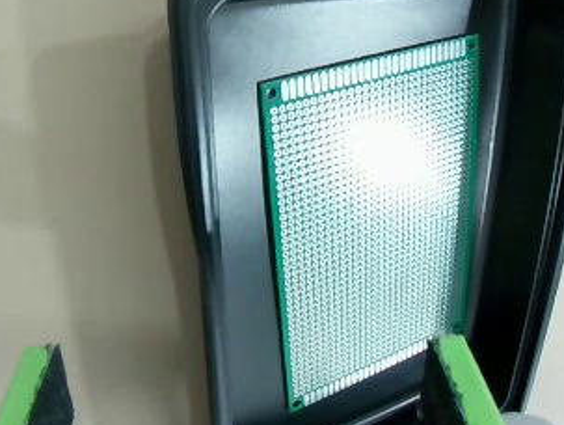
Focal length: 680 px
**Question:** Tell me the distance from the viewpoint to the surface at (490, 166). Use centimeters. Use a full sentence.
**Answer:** From the lens, the surface at (490, 166) is about 23.2cm away.

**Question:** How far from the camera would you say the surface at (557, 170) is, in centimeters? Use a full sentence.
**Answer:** Looking through the camera, the surface at (557, 170) is about 21.3cm away.

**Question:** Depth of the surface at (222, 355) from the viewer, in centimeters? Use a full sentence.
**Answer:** The surface at (222, 355) is at a depth of 16.8cm.

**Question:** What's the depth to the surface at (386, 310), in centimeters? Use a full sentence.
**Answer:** In this image, the depth of the surface at (386, 310) is roughly 23.6cm.

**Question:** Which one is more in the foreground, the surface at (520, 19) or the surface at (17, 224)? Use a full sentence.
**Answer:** The surface at (520, 19) and the surface at (17, 224) differ in depth, and the closer of them is the surface at (17, 224).

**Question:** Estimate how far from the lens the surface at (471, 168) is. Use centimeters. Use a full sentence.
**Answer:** The distance between the lens and the surface at (471, 168) is 23.0cm.

